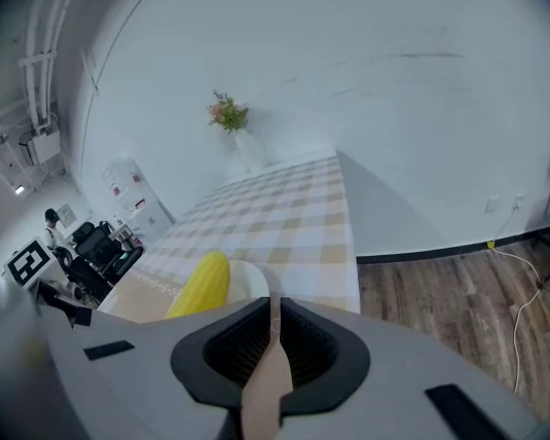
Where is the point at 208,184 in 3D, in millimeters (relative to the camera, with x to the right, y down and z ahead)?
(-408, -216, 900)

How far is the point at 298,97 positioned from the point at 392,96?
34.1cm

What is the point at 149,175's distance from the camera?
1.026 m

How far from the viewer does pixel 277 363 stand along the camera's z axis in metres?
0.100

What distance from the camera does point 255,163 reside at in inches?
26.69

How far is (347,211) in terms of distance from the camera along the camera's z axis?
0.742 ft

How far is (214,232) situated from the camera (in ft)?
1.102

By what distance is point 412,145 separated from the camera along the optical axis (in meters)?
0.442

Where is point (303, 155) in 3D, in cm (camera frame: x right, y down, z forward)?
(11.9, -26.9, 61.6)

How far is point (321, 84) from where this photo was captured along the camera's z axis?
17.27 inches

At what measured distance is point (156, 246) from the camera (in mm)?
417

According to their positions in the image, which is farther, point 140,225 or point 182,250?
point 140,225

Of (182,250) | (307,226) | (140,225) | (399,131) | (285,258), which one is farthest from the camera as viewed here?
(140,225)

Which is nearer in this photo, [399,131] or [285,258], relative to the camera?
[285,258]

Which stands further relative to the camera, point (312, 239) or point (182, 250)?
point (182, 250)

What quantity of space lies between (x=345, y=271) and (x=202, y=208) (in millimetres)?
530

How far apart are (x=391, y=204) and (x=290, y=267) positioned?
0.690 m

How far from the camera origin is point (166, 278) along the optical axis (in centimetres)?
25.8

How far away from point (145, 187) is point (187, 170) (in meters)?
0.603

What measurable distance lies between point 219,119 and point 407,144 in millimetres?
740

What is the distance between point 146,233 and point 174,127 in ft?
2.856

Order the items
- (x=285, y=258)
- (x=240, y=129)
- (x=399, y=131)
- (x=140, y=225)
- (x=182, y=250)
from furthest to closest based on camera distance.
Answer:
(x=140, y=225) → (x=240, y=129) → (x=399, y=131) → (x=182, y=250) → (x=285, y=258)

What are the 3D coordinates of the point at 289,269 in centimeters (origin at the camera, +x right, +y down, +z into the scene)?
(1.7, 5.9, 17.9)
